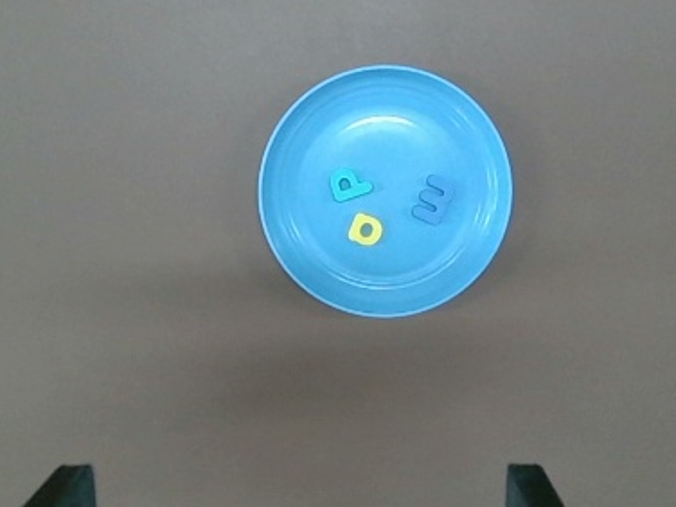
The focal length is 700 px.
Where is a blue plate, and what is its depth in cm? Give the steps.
Pixel: (383, 180)
Edge pixels: (259, 191), (511, 191)
Size in the image = 511 − 259 = 252 px
True size ≈ 19.5 cm
Distance from the camera = focal length × true size / size in the image = 700 × 19.5 / 252 = 54.2 cm
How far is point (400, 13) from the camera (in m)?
0.546
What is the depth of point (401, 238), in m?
0.564
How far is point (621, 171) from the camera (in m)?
0.568
